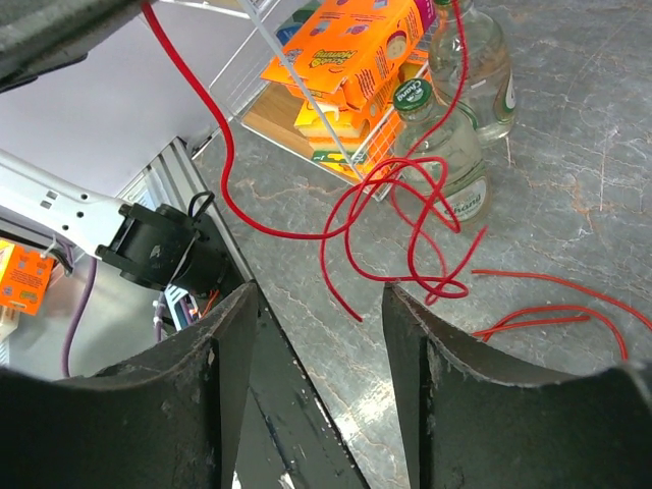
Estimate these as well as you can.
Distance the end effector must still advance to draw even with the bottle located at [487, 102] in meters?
0.235 m
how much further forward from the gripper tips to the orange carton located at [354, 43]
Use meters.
0.275 m
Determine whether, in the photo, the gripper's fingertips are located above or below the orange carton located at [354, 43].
Below
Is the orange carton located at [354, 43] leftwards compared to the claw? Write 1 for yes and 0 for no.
0
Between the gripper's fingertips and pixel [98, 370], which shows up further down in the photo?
Pixel [98, 370]
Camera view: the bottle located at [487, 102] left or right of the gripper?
Right
